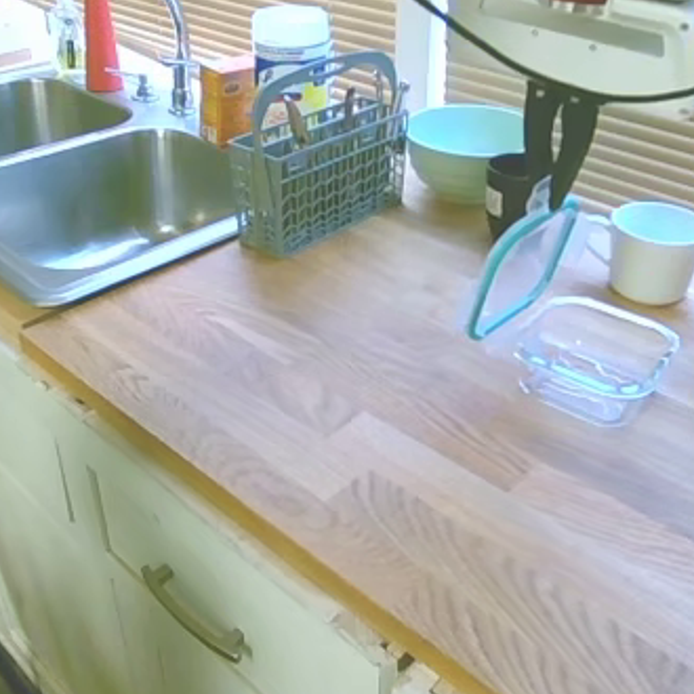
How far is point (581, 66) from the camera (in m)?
0.561
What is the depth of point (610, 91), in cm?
55.4
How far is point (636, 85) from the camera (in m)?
0.540
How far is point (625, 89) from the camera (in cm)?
54.6
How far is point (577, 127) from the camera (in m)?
0.590
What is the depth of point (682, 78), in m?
0.517
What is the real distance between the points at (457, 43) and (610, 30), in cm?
12.4
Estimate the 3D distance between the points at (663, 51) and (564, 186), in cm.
13.3
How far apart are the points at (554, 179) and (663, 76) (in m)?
0.119
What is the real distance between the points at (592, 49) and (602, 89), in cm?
2.8
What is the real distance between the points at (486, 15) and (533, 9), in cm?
3.8
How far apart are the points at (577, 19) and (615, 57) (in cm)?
3.8
